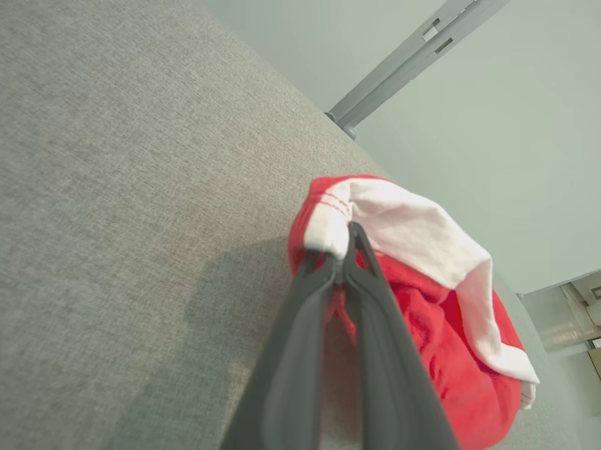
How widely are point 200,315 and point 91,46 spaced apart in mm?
140

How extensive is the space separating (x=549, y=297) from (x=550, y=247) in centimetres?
240.1

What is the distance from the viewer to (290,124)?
0.800 ft

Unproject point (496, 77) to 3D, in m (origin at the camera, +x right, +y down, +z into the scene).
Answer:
(0.367, -0.277, 0.525)

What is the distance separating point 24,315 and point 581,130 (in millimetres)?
874

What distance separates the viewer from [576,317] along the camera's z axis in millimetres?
3078

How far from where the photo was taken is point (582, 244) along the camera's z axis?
2.768 feet

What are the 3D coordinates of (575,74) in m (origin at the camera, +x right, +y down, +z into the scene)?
(0.519, -0.285, 0.504)

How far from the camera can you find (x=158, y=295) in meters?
0.124

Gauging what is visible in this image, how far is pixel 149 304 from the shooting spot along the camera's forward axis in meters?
0.121

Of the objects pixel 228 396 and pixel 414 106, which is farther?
pixel 414 106

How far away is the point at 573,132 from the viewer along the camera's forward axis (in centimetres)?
58.7

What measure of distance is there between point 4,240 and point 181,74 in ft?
0.427

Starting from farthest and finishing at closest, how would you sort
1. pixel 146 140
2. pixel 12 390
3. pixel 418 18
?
pixel 418 18 > pixel 146 140 > pixel 12 390

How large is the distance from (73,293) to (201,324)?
45 millimetres

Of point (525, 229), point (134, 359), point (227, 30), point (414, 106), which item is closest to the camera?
point (134, 359)

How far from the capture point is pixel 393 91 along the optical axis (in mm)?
559

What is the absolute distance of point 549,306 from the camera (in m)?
2.451

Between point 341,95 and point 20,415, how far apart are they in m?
0.589

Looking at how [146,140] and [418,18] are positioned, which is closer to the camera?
[146,140]

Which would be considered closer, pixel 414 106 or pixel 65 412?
pixel 65 412

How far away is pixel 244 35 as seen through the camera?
51.0 centimetres

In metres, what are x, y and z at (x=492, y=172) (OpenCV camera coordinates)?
(0.459, -0.125, 0.684)
